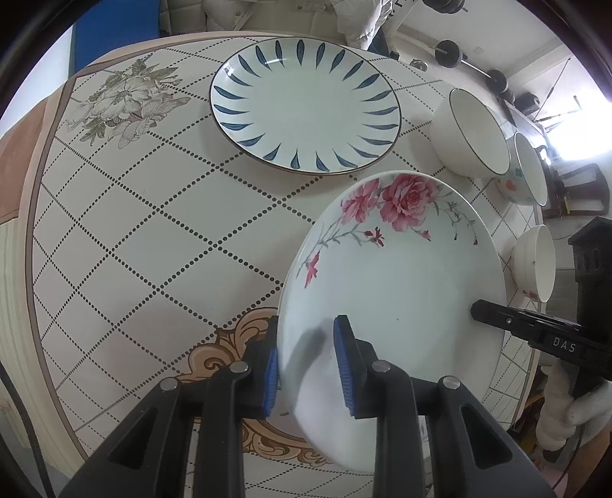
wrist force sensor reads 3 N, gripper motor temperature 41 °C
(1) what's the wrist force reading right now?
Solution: 3 N
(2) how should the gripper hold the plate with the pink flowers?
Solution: gently by the rim, without squeezing hard
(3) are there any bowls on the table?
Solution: yes, there are some white bowls on the right side of the table.
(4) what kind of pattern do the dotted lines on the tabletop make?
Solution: they criss-cross into a diamond grid.
(5) If I'm looking through this camera, how far away is the dark-rimmed white bowl at 474,134? Roughly is fine. Spell it out.
Solution: Two hundred twenty-seven millimetres
